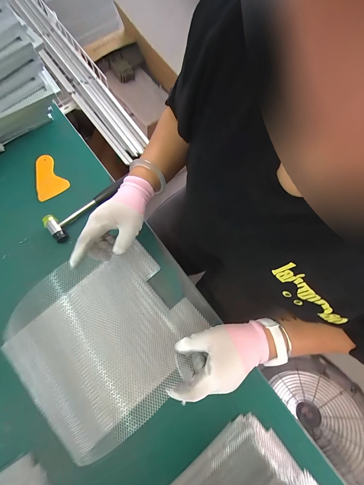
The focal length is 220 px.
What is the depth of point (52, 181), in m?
0.49
